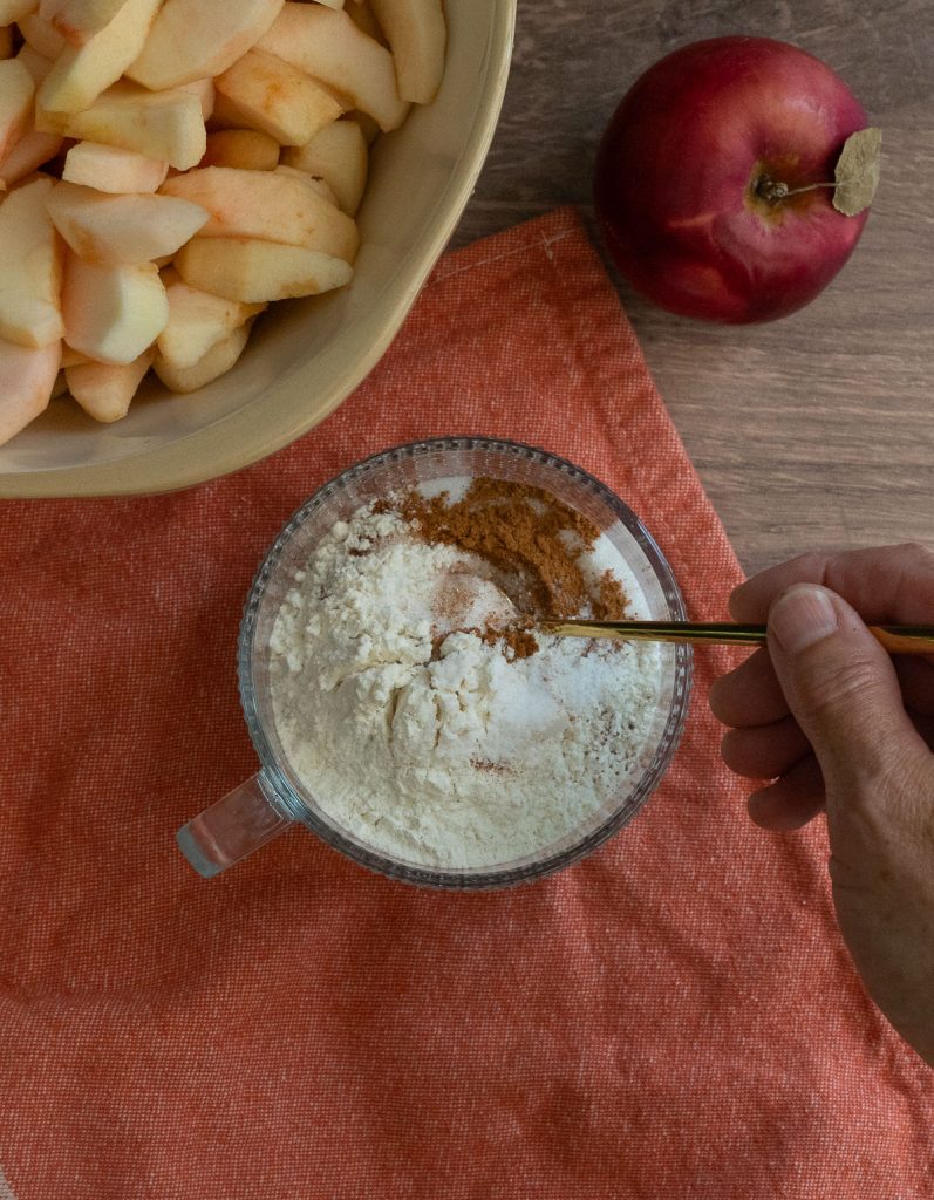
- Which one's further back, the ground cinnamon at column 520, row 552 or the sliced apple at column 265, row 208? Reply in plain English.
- That's the ground cinnamon.
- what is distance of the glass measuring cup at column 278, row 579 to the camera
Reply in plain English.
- Roughly 46.5 cm.
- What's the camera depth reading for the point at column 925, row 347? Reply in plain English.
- Its depth is about 48.6 cm.
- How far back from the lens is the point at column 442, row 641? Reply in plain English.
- Around 43.9 cm.
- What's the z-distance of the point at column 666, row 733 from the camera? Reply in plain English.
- Estimated at 45.5 cm.
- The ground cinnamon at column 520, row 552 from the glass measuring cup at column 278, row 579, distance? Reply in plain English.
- ~6.7 cm
